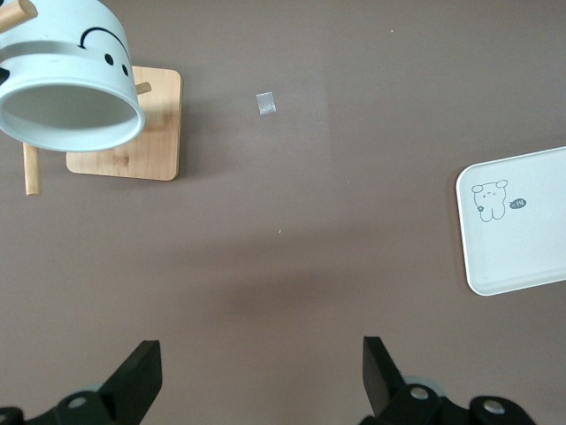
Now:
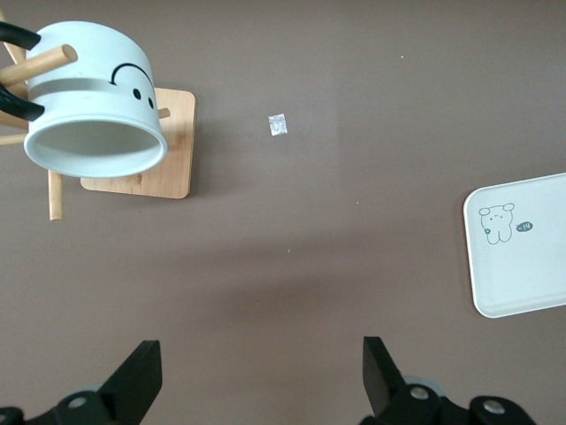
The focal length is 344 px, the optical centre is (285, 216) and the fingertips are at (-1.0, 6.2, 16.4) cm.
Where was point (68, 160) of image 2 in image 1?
[42, 132]
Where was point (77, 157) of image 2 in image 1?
[52, 129]
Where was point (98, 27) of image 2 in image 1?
out of view
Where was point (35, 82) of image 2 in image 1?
[0, 46]
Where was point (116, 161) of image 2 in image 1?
[94, 135]
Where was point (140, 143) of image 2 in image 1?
[116, 115]
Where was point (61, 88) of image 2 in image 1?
[27, 51]
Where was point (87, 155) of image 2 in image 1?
[63, 128]
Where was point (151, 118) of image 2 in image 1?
[125, 85]
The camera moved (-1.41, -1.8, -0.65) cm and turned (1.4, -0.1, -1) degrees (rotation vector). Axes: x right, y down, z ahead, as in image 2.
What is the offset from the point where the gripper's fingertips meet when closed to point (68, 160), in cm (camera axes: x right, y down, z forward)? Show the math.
In image 1: (42, 132)
Lens distortion: small
Corrected for the turn = (42, 132) rotated by (-1.4, 0.1, 1) degrees = (46, 137)
Disparity in y = 137 - 160 = -23 px
Pixels from centre = 137 - 216 = -79 px
Depth = (focal length * move down - pixels from centre * move ahead) / disparity = (344 * (-1.8) - (-79) * (-0.65)) / (-23) = (-619.2 - 51.35) / (-23) = -670.55 / (-23) = 29.2 cm
Right of the camera: about -18.7 cm
Down from the camera: about -4.8 cm
Offset = (right, down, depth) - fingertips = (-18.7, -4.8, 29.2) - (-1.0, 6.2, 16.4) = (-17.7, -11.0, 12.8) cm
Is that point where the fingertips would close? no
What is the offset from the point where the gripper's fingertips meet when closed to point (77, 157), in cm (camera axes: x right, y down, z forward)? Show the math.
In image 1: (52, 129)
Lens distortion: small
Corrected for the turn = (52, 129) rotated by (-1.4, 0.1, 1) degrees = (56, 134)
Disparity in y = 134 - 157 = -23 px
Pixels from centre = 134 - 216 = -82 px
Depth = (focal length * move down - pixels from centre * move ahead) / disparity = (344 * (-1.8) - (-82) * (-0.65)) / (-23) = (-619.2 - 53.3) / (-23) = -672.5 / (-23) = 29.2 cm
Right of the camera: about -17.9 cm
Down from the camera: about -5.1 cm
Offset = (right, down, depth) - fingertips = (-17.9, -5.1, 29.2) - (-1.0, 6.2, 16.4) = (-16.9, -11.3, 12.8) cm
Is that point where the fingertips would close? no
